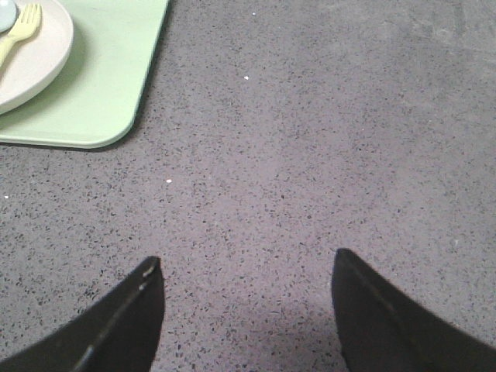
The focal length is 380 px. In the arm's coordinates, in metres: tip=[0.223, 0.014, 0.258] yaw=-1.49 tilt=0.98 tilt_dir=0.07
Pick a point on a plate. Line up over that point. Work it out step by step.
Plate: at (35, 62)
Going straight down, the gripper lands at: (254, 369)
Error right in the image ≈ -0.209 m
Error up in the image ≈ 0.272 m
Image right, in the arm's axes = (cos(yaw), sin(yaw)) = (cos(-1.49), sin(-1.49)) = (0.081, -0.997)
Image up, in the arm's axes = (-sin(yaw), cos(yaw)) = (0.997, 0.081)
Move = error right × image right + error up × image up = -0.209 × (0.081, -0.997) + 0.272 × (0.997, 0.081) = (0.254, 0.230) m
New position = tip + move = (0.223, 0.014) + (0.254, 0.230) = (0.477, 0.244) m
Length of the move = √(0.254² + 0.230²) = 0.343 m
Lined up to begin with (within 0.02 m)? 0.343 ≥ 0.02, so no
